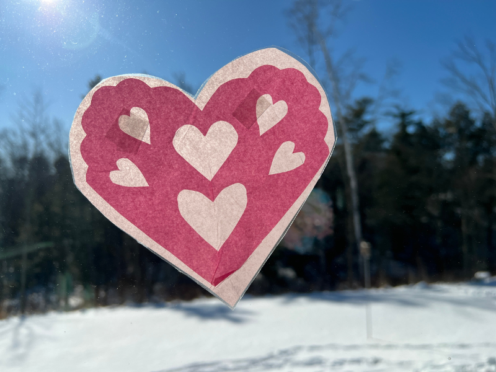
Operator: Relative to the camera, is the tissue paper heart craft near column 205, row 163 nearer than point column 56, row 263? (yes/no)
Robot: yes
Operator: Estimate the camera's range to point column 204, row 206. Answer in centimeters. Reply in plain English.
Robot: In this image, the depth of point column 204, row 206 is roughly 25.1 cm.
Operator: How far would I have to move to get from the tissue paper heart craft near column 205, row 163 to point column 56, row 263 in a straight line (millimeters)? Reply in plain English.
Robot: The real-world distance between the tissue paper heart craft near column 205, row 163 and point column 56, row 263 is approximately 225 mm.
